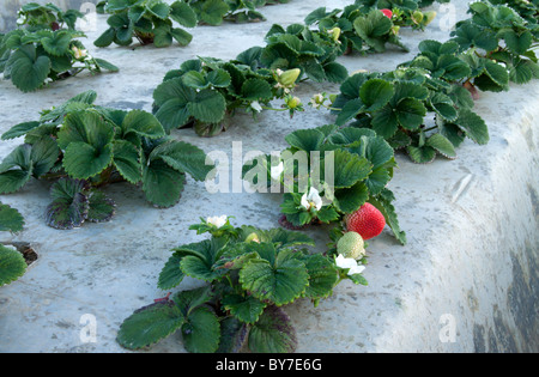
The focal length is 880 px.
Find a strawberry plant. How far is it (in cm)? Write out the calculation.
Location: (237, 291)
Endpoints: (120, 327), (362, 257)
Size in the image = √((362 − 120)² + (327 − 257)²) = 252 px
Actual size ≈ 23.7 cm
Distance from the camera = focal length × actual size / size in the image = 880 × 23.7 / 252 = 82.8 cm
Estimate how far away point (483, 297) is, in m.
1.01
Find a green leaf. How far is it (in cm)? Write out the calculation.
Location: (274, 279)
Endpoints: (240, 278), (307, 279)
Size in the image = √((307 − 240)² + (279 − 278)²) = 67 px
Actual size ≈ 6.2 cm
Distance from the camera = focal length × actual size / size in the image = 880 × 6.2 / 67 = 81.4 cm
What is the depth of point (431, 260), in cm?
95.2
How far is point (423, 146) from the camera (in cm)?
119.9
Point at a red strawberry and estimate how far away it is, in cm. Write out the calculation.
Location: (365, 222)
Endpoints: (344, 219), (385, 222)
Size in the image = √((385 − 344)² + (222 − 219)²) = 41 px
Actual size ≈ 4.4 cm
Distance from the camera = focal length × actual size / size in the image = 880 × 4.4 / 41 = 94.4 cm
